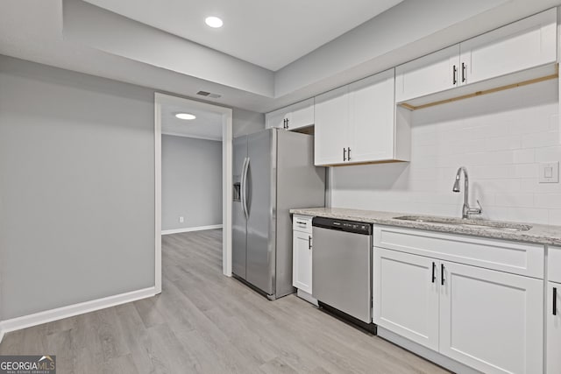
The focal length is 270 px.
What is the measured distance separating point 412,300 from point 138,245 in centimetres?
264

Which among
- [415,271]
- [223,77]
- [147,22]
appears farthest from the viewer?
[223,77]

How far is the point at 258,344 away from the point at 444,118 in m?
2.38

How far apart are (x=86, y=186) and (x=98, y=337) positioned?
4.41ft

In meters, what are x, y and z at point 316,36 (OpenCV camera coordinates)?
(0.33, -1.38, 2.48)

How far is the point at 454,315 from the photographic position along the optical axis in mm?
1684

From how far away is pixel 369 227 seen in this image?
216cm

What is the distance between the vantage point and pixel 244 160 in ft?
10.8

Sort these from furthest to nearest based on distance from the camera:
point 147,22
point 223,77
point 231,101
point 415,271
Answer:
point 231,101, point 223,77, point 147,22, point 415,271

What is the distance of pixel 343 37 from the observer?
245 cm

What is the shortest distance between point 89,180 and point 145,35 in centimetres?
144

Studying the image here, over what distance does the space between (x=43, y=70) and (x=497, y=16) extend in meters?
3.48

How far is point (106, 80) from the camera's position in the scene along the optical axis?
2680 mm

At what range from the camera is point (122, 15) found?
2186 millimetres

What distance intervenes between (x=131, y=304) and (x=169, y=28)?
266cm

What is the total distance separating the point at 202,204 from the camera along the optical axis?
703cm

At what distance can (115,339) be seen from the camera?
2115 mm

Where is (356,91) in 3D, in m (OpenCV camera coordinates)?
(0.75, -0.94, 2.67)

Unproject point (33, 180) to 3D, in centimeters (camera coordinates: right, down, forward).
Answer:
(-214, -5, 234)

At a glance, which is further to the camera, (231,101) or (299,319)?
(231,101)

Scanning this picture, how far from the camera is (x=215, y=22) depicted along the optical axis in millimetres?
2266

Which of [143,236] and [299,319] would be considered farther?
[143,236]

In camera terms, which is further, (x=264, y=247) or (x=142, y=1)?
(x=264, y=247)
